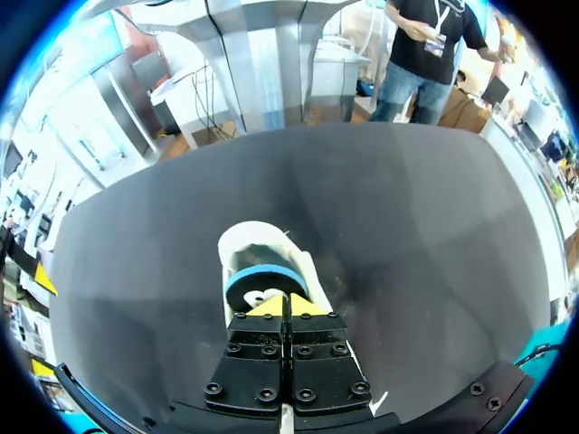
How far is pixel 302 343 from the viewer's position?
2.93 inches

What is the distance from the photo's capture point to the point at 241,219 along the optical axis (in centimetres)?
26.5

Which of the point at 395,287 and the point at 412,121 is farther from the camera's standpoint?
the point at 412,121

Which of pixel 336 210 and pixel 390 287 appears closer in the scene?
pixel 390 287

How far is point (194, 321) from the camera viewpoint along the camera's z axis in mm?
201

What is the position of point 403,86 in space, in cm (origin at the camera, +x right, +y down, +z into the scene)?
(55.4, -64.7, 61.5)

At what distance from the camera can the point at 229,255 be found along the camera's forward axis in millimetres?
122

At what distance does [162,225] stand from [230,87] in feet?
1.796

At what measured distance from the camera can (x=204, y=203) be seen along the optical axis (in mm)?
284

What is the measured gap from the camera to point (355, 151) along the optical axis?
31.5cm

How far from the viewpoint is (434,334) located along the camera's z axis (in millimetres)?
164

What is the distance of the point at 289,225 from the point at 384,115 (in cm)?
96.4

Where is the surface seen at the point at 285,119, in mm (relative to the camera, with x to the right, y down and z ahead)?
(-9, -370, 626)

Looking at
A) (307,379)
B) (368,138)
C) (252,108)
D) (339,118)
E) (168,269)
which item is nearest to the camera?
(307,379)

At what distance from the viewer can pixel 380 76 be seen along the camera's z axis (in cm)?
126.5

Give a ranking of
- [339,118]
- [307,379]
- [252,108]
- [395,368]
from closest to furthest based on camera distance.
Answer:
[307,379] → [395,368] → [252,108] → [339,118]

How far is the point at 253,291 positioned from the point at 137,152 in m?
2.109

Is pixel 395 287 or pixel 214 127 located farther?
pixel 214 127

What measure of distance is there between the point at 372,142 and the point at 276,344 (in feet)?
1.215

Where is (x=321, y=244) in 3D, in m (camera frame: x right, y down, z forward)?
(0.043, 0.029, 0.240)

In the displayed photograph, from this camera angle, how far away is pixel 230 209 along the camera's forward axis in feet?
0.901

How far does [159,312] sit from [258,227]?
0.737 feet

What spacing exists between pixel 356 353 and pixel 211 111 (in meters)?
1.147
